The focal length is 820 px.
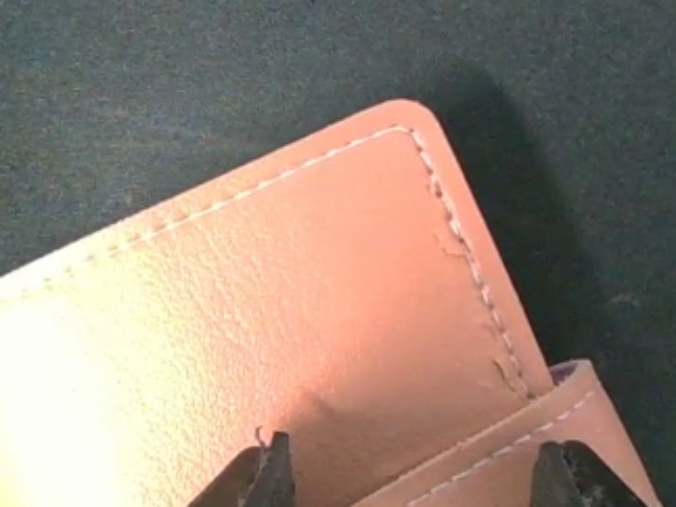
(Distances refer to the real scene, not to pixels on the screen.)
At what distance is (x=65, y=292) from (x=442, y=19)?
0.061m

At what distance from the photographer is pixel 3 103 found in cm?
12.7

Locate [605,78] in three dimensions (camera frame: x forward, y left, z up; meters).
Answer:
(0.108, -0.036, 0.024)

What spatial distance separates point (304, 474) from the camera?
0.327ft

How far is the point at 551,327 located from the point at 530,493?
0.99 inches

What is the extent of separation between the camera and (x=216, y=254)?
9.9 centimetres

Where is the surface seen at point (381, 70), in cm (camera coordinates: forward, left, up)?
(11.4, -0.6, 2.6)

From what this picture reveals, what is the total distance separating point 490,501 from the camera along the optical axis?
96mm

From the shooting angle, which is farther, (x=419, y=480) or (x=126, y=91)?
(x=126, y=91)

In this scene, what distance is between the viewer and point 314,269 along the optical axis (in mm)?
99

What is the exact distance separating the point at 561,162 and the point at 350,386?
4.2 centimetres

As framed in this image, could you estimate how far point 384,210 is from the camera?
9.8cm

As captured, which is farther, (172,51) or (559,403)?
(172,51)

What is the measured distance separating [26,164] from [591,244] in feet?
0.277

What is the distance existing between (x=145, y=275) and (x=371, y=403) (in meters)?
0.031

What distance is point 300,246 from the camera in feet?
0.324

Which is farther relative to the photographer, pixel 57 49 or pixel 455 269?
pixel 57 49

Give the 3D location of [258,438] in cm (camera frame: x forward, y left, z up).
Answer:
(10.0, 0.9, -2.2)

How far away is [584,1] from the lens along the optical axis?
107mm

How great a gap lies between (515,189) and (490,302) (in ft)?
0.069

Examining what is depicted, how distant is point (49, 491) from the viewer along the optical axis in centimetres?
10.4
